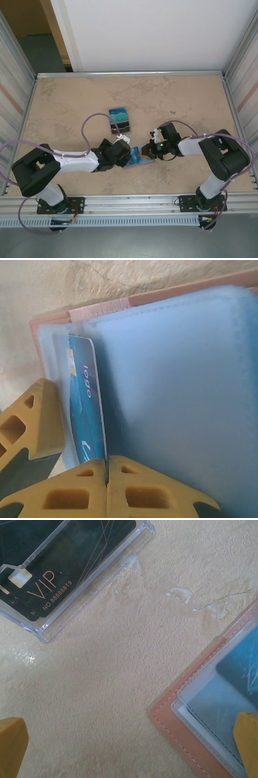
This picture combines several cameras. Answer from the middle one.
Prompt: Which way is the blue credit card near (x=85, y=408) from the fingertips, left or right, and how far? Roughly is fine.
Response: 1 cm to the left

